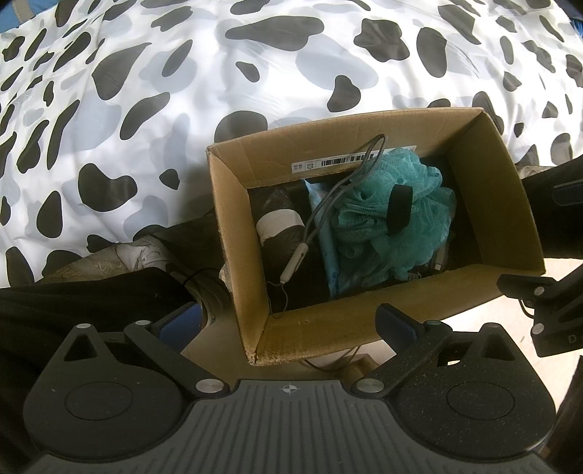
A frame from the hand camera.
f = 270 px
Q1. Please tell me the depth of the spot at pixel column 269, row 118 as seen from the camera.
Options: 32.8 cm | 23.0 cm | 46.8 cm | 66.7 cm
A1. 23.0 cm

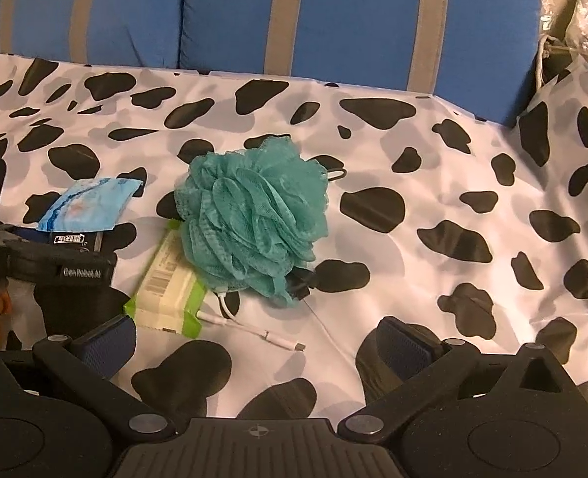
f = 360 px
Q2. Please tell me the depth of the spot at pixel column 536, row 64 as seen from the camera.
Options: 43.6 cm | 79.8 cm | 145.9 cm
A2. 43.6 cm

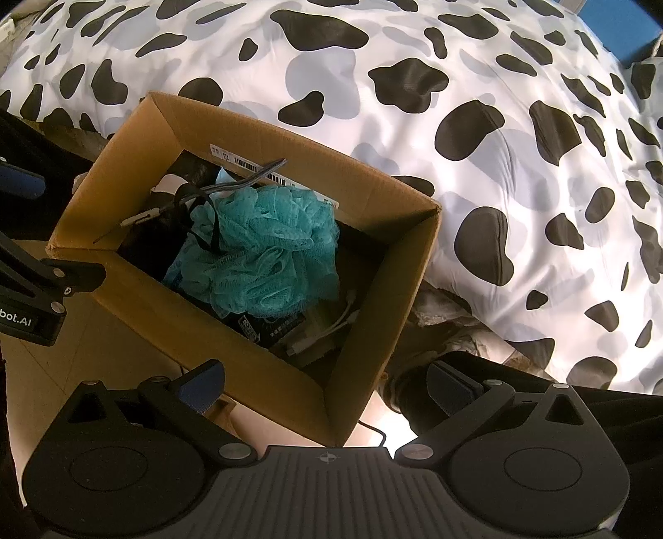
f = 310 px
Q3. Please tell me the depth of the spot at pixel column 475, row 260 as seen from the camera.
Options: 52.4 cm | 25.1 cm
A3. 25.1 cm

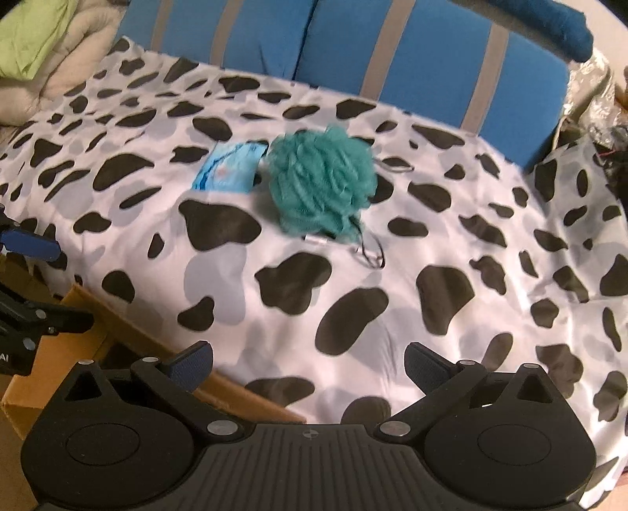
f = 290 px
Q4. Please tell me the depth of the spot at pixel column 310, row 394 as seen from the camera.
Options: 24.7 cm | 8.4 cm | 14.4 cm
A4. 24.7 cm

